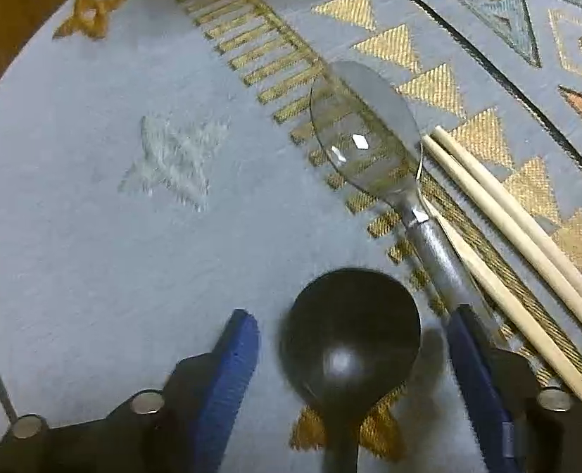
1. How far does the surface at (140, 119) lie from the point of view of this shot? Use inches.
6.3
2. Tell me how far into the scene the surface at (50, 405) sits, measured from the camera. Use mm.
128
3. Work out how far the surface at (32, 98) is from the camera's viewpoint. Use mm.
168
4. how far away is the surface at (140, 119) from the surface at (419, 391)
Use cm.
14.2
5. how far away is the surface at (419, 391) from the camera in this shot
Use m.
0.126
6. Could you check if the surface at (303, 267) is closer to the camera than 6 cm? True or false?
false
